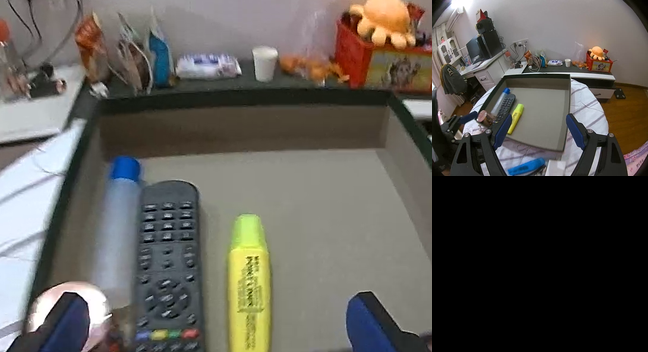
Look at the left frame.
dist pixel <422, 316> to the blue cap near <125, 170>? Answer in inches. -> 9.6 inches
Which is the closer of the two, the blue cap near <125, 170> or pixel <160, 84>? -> the blue cap near <125, 170>
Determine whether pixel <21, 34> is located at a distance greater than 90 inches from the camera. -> no
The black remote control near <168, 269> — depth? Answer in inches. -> 8.8 inches
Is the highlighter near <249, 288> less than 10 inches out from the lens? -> yes
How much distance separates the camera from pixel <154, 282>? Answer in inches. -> 8.6 inches
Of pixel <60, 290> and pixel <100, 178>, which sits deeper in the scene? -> pixel <100, 178>
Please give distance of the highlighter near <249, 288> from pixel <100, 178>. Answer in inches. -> 6.5 inches
